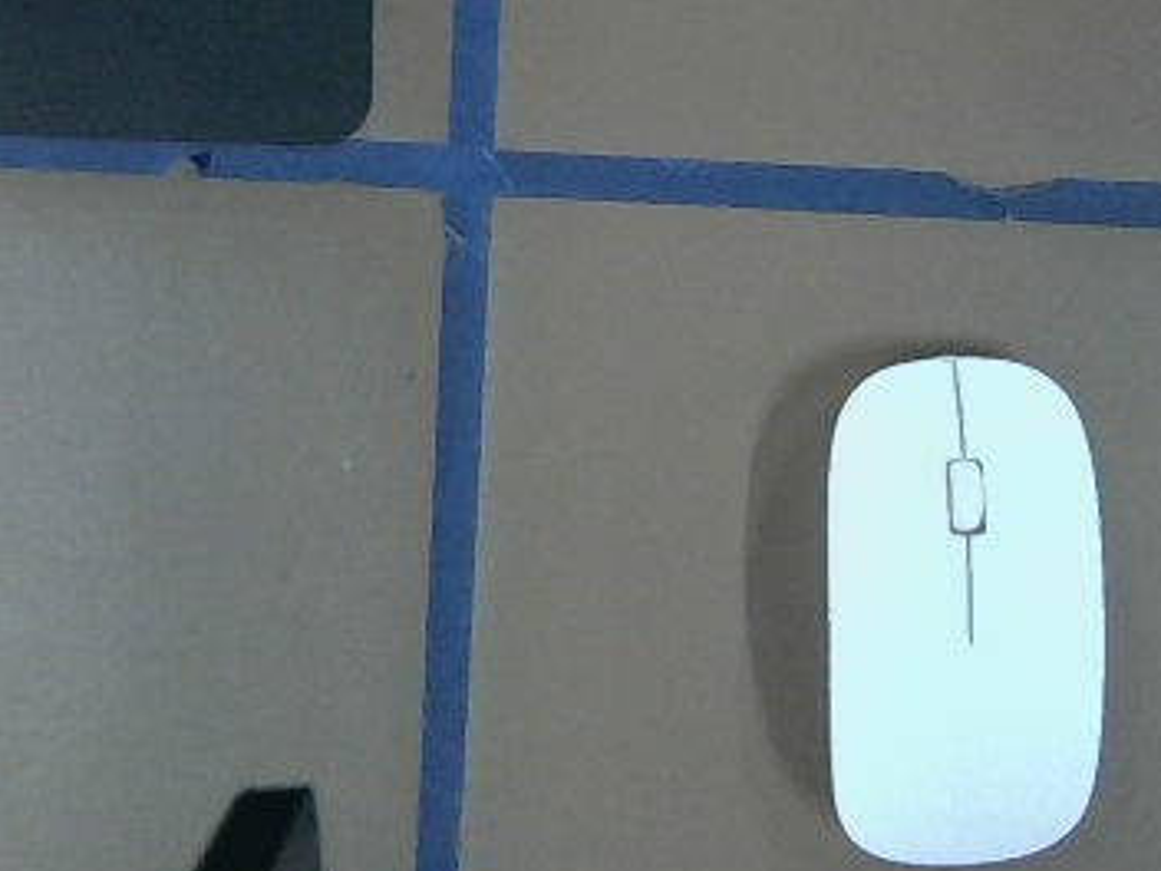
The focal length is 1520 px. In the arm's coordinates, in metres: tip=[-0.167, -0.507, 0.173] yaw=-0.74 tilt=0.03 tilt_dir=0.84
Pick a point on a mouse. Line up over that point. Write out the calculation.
Mouse: at (961, 612)
Going straight down, the gripper lands at: (722, 477)
Gap right in the image ≈ 0.050 m
Gap up in the image ≈ -0.028 m
Image right, in the arm's axes = (cos(yaw), sin(yaw)) = (cos(-0.74), sin(-0.74)) = (0.738, -0.674)
Image up, in the arm's axes = (-sin(yaw), cos(yaw)) = (0.674, 0.738)
Move = gap right · image right + gap up · image up = 0.050 · (0.738, -0.674) + (-0.028) · (0.674, 0.738) = (0.018, -0.054) m
Target = tip + move = (-0.167, -0.507) + (0.018, -0.054) = (-0.149, -0.561) m
Length of the move = √(0.018² + (-0.054)²) = 0.057 m
Lined up to begin with (within 0.02 m)? 0.057 ≥ 0.02, so no
